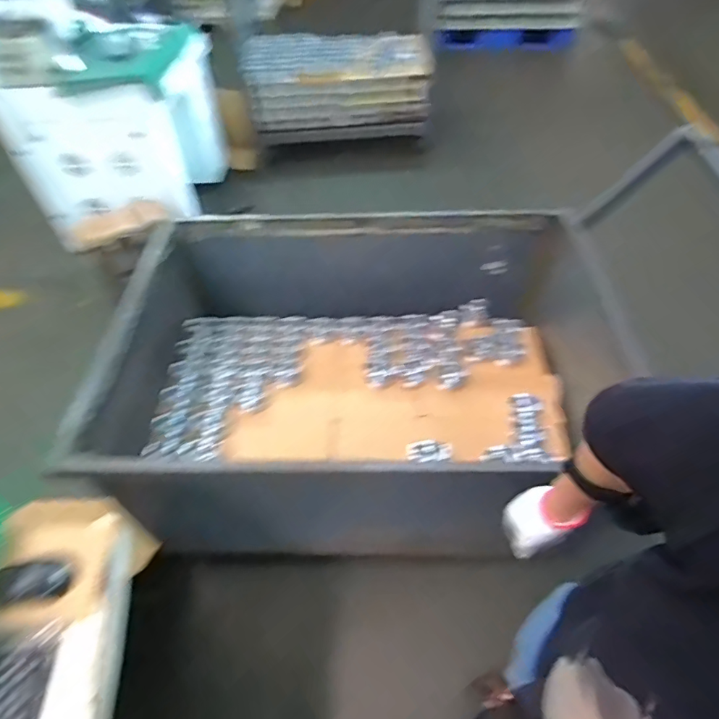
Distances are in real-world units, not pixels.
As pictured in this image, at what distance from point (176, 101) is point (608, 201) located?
1841mm

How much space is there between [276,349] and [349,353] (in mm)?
209

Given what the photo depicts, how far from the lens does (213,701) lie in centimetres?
123.5

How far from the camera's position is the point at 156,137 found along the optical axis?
2.014 meters

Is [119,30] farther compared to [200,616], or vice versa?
[119,30]

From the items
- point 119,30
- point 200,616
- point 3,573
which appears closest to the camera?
point 3,573

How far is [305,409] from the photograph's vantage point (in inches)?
46.14

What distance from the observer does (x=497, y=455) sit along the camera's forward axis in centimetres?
108.1

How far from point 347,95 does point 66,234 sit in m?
1.586

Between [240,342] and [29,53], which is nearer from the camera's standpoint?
[240,342]

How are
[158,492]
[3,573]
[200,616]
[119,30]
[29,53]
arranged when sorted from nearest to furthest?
1. [3,573]
2. [158,492]
3. [200,616]
4. [29,53]
5. [119,30]

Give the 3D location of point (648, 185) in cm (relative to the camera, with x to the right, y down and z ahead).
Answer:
(72.7, -43.3, 122.8)

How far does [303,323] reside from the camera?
141.6cm

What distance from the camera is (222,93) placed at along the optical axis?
98.59 inches

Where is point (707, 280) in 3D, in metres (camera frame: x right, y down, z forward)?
(0.940, -0.208, 1.306)

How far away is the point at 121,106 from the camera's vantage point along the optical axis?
1884mm

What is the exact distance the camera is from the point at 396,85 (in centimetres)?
259.6

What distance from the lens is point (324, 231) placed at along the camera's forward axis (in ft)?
4.312

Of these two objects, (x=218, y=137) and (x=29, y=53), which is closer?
(x=29, y=53)

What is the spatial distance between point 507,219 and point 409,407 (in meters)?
0.569

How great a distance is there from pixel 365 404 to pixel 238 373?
355 millimetres

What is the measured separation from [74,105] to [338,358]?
1534mm

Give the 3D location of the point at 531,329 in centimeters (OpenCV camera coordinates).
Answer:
(47.6, -7.8, 132.0)
